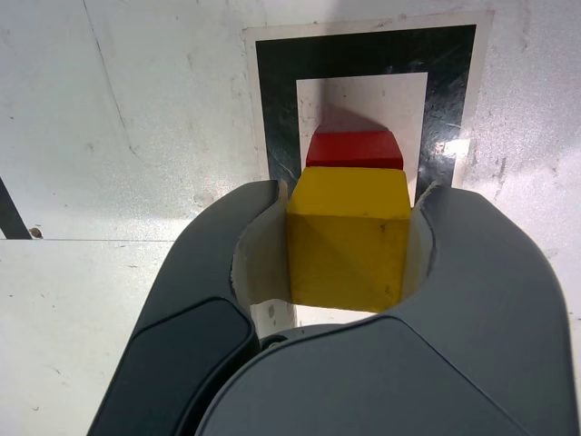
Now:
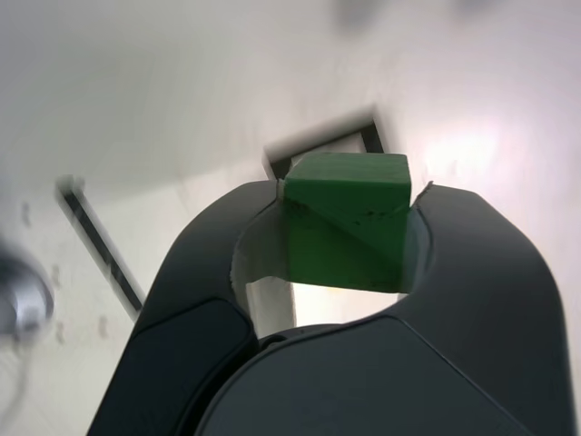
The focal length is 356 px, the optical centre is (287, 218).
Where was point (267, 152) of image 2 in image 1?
[260, 46]
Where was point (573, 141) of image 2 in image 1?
out of view
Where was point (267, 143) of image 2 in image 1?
[264, 30]
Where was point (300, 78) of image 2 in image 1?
out of view
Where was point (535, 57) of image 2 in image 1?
out of view
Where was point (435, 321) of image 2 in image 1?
on the gripper
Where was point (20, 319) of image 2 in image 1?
out of view
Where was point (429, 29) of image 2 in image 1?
out of view
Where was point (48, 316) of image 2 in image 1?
out of view
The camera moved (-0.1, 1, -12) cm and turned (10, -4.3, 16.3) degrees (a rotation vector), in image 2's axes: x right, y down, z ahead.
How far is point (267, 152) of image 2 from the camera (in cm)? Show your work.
In image 1: (260, 46)
Lens distortion: small
Without the rotation = (260, 46) rotated by (-10, 4.3, -16.3) degrees = (252, 127)
Disparity in y = 127 - 152 = -25 px
Pixels from centre = 127 - 218 = -91 px
Depth = (focal length × move down - pixels from centre × move ahead) / disparity = (356 × 1 - (-91) × (-12)) / (-25) = (356 - 1092) / (-25) = -736 / (-25) = 29.4 cm
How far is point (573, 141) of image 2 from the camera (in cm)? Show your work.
In image 1: out of view, so can't triangulate
Estimated depth ≈ 28.0 cm
